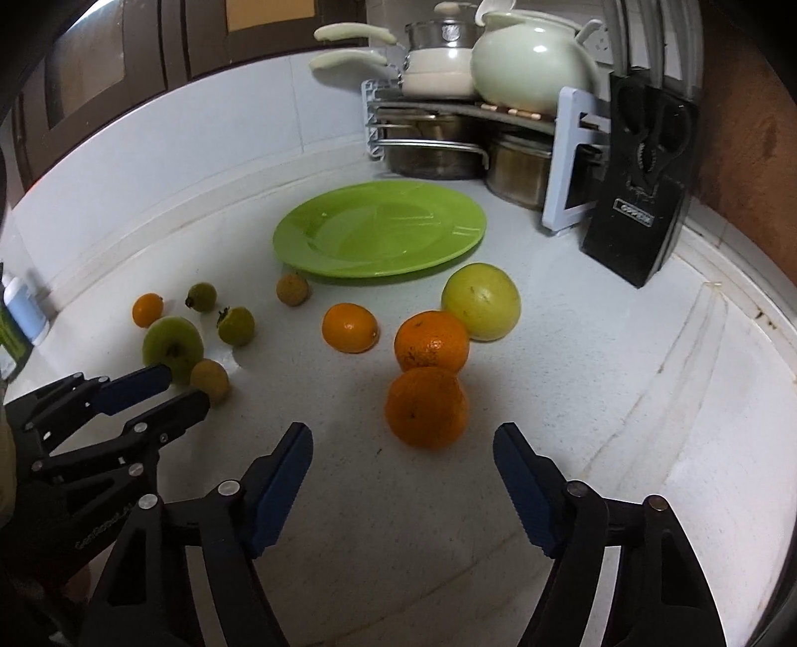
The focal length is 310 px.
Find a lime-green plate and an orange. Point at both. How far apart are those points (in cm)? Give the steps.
Lime-green plate: pixel (388, 228), depth ~ 31.0 cm
Orange: pixel (427, 403), depth ~ 13.3 cm
Offset across the image ~ 15.0 cm
Depth offset = 31.0 - 13.3 = 17.7 cm
Straight-line distance = sqrt(offset across the image**2 + depth offset**2) = sqrt(15.0**2 + 17.7**2) = 23.2 cm
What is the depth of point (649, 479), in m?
0.125
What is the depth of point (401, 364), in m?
0.173
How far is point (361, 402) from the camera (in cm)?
17.6
